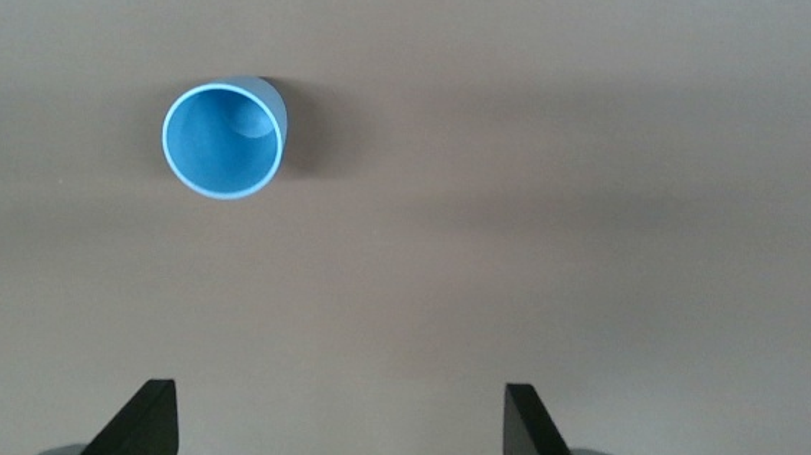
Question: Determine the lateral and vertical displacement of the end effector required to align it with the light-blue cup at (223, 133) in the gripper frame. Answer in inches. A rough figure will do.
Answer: Move 5 in to the left and 3 in up.

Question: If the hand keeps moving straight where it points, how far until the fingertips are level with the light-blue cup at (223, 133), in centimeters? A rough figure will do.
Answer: Roughly 31 cm.

